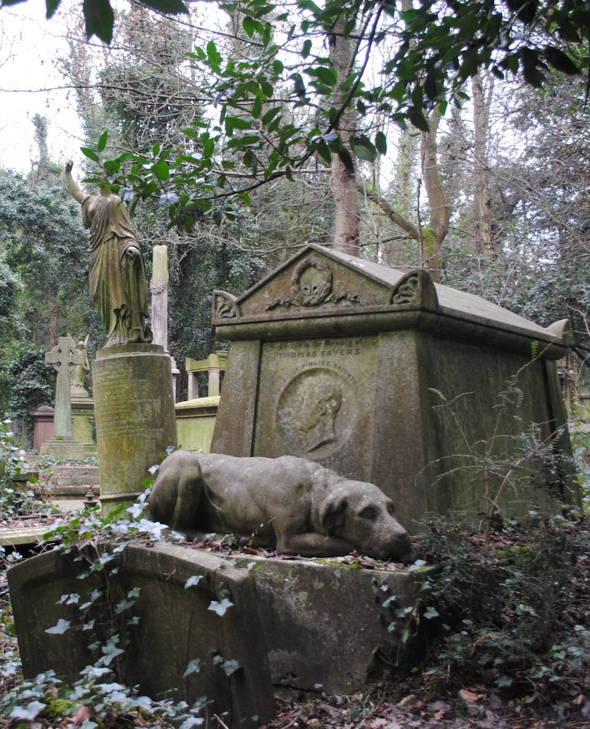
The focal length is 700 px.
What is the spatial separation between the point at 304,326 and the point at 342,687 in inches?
94.1

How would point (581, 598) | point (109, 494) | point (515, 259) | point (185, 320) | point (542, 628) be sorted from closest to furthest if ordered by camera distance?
point (542, 628)
point (581, 598)
point (109, 494)
point (515, 259)
point (185, 320)

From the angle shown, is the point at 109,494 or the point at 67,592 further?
the point at 109,494

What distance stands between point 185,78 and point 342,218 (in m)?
3.48

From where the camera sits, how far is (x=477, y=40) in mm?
3391

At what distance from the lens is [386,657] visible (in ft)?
11.5

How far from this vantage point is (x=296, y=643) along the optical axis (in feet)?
12.4

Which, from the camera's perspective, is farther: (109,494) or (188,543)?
(109,494)

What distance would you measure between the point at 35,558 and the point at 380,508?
72.8 inches

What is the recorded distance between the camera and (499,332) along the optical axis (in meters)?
5.36

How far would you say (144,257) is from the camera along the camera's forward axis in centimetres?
2305

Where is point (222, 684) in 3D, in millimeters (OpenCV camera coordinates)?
(-316, 1394, 3051)

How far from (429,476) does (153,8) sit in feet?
11.1

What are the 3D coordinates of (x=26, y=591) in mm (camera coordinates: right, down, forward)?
(-1436, 1213, 3748)

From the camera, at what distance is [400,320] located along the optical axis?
4.52 meters

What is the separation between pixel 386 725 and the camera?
3092mm

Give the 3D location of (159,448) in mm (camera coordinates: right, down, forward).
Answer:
(-1432, 886, 7387)

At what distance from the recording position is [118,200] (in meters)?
8.22

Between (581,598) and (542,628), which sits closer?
(542,628)

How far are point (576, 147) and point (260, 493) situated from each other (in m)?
8.88

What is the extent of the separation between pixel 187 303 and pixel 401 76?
20928 millimetres

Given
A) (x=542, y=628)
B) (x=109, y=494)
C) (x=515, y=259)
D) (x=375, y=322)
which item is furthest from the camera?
(x=515, y=259)

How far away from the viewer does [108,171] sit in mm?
3914
